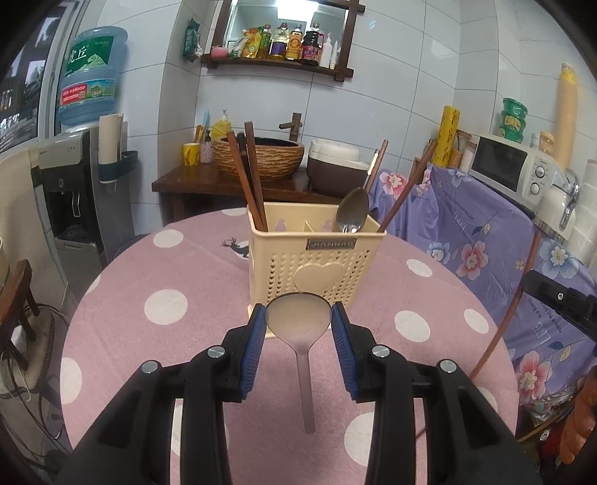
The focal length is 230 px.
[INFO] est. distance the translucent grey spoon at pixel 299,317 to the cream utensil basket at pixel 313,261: 10.8 centimeters
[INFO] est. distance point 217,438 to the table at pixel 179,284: 33.2 centimeters
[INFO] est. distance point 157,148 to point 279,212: 77.8 centimeters
